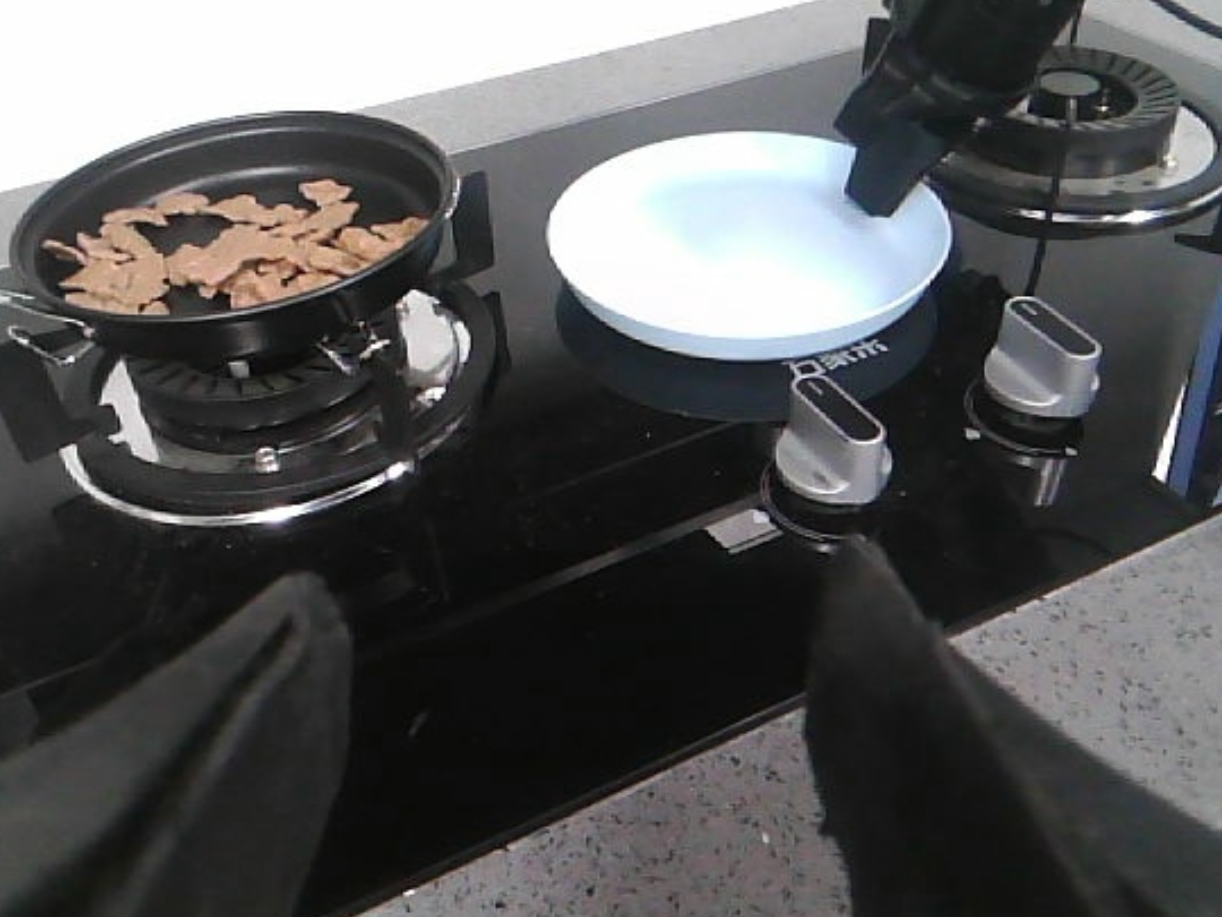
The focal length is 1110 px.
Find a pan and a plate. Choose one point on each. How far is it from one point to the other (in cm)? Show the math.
Pan: pixel (265, 155), depth ≈ 49.7 cm
Plate: pixel (713, 245), depth ≈ 53.9 cm
Difference in the image plane ≈ 20.7 cm
Depth difference = 53.9 − 49.7 = 4.2 cm
Straight-line distance = √(difference in the image plane² + depth difference²) = √(20.7² + 4.2²) = 21.1 cm
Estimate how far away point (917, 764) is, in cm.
9.2
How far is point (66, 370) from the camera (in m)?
0.448
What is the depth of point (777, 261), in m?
0.523
